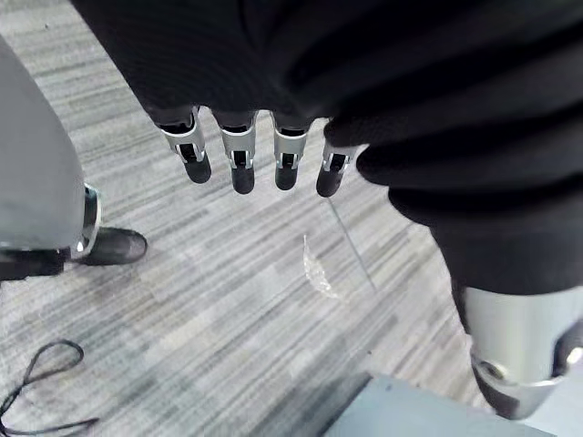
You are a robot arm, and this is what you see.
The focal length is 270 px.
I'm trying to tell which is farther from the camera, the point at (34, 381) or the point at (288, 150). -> The farther one is the point at (34, 381).
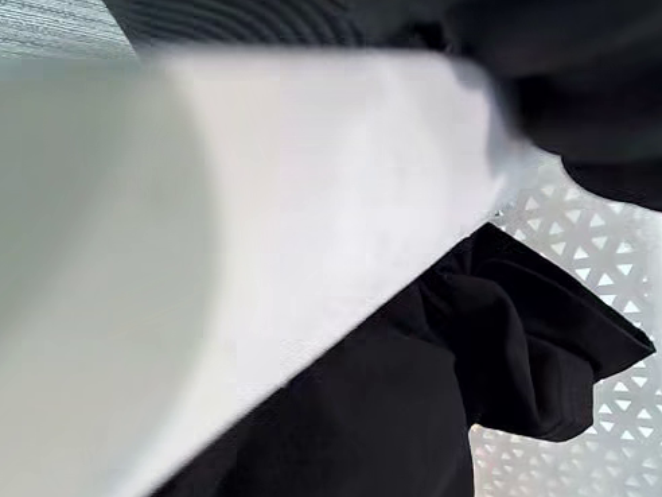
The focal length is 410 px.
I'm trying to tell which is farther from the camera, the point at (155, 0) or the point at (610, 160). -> The farther one is the point at (155, 0).
